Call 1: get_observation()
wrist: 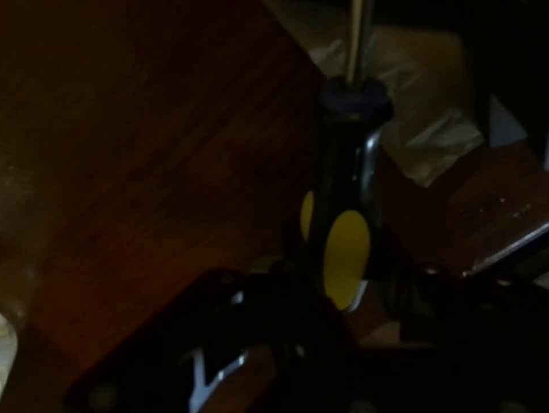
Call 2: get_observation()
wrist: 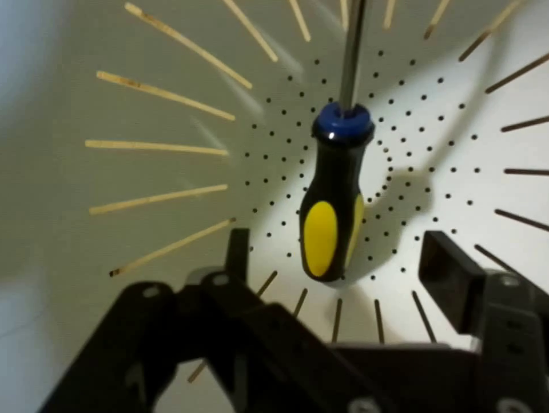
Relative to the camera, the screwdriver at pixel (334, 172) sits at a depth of 6.9 inches.
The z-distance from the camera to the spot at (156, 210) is 8.1 inches.
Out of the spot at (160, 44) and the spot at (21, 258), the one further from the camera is the spot at (160, 44).
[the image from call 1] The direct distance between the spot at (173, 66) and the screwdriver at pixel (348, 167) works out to 2.6 inches.
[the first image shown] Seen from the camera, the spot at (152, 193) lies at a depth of 6.5 inches.
